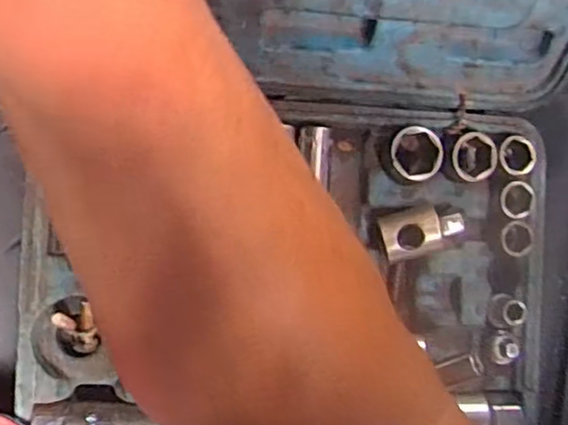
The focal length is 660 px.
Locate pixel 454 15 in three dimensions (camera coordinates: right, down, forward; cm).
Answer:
(7.4, -8.5, 28.9)

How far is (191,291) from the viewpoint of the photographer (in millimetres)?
160

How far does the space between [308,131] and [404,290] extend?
94 mm

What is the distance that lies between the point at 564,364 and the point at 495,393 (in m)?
0.046

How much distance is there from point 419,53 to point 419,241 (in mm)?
87

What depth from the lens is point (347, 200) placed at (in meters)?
0.324

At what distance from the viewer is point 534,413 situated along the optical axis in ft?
1.070

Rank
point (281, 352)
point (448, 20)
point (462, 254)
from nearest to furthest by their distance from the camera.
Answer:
point (281, 352) < point (448, 20) < point (462, 254)

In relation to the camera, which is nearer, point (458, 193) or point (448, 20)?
point (448, 20)

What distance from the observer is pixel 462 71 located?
0.315 metres

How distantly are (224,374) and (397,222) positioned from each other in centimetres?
15.6

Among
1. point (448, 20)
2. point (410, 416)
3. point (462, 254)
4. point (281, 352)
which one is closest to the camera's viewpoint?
point (281, 352)

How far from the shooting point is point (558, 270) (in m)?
0.340

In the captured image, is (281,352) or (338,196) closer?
(281,352)

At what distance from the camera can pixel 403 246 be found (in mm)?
310

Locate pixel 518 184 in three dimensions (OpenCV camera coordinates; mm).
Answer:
(112, -13, 317)

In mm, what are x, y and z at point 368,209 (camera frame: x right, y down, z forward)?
(41, -1, 320)

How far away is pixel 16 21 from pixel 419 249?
0.238 metres

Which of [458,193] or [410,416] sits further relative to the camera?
[458,193]

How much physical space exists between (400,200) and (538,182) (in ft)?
0.244

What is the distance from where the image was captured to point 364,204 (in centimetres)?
32.1

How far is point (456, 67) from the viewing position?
31.4 centimetres

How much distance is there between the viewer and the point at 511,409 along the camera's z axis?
32.1cm
